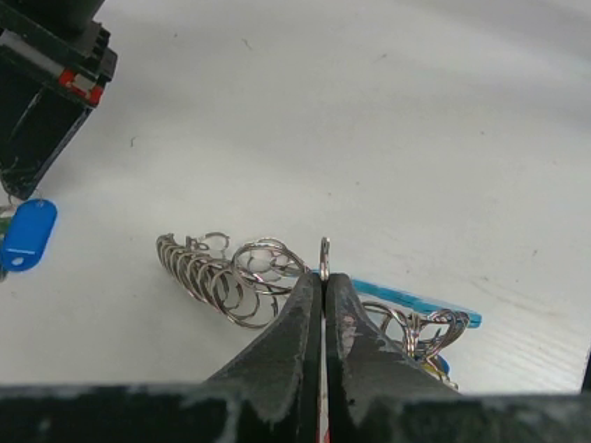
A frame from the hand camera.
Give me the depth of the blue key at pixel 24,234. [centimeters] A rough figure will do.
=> About 31 centimeters.
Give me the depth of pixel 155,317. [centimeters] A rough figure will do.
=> About 29 centimeters.
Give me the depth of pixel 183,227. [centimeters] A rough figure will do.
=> About 33 centimeters.
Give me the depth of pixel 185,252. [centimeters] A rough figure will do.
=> About 30 centimeters.
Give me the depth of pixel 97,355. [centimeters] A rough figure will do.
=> About 27 centimeters.
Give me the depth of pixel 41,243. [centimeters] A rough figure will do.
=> About 31 centimeters.
